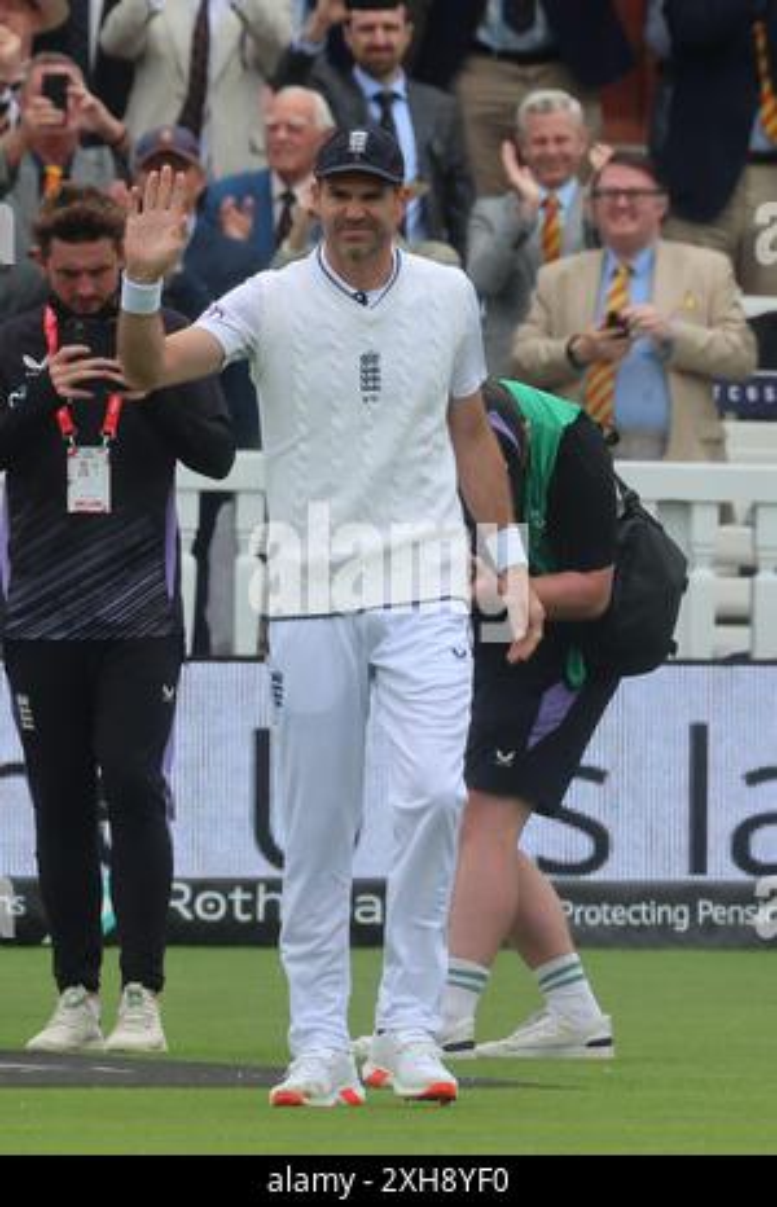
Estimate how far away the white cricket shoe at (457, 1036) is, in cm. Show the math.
Edges: (457, 1018), (457, 1059)
True size across the view ~ 11.2 cm
Size in pixels = 1059 - 1018 = 41 px
Focal length ~ 3710 px
Distance = focal length * true size / size in pixels = 3710 * 11.2 / 41 = 1013.5 cm
